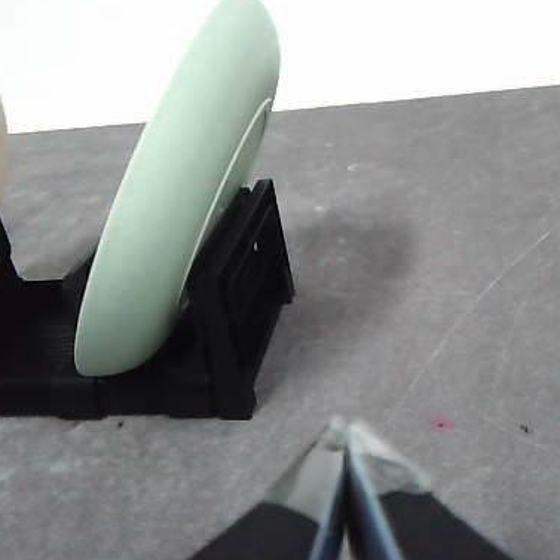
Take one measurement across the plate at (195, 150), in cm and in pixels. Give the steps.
Physical span ≈ 17.8 cm
Edge pixels: (85, 373), (267, 12)
Apparent span = √((267 - 85)² + (373 - 12)²) = 404 px
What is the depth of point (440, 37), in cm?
71.8
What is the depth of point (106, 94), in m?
0.786
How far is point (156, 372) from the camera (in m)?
0.331
